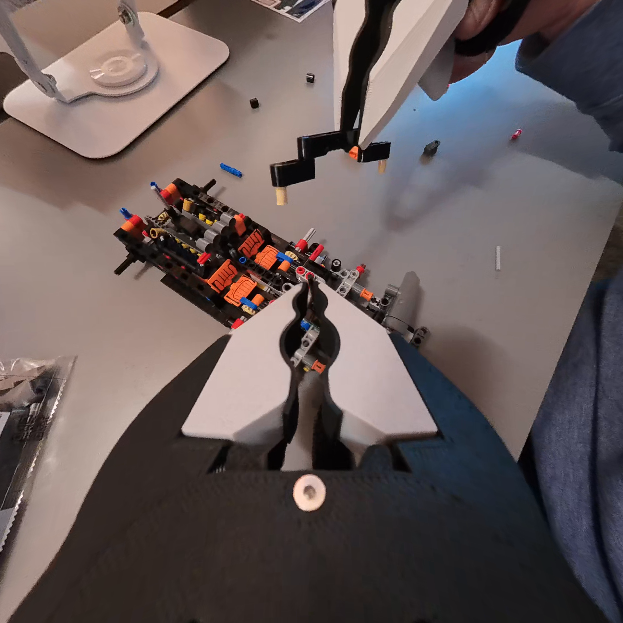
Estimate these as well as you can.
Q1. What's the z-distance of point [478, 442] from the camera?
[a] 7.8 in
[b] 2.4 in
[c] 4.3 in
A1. b

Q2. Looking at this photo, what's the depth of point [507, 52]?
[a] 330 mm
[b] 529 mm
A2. a

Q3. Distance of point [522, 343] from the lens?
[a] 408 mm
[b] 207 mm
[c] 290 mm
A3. b

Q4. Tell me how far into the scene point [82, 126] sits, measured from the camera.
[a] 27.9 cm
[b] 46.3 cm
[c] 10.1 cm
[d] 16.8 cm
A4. a

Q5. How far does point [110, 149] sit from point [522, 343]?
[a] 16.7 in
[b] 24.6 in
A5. a

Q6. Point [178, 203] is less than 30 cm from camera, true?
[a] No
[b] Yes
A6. b

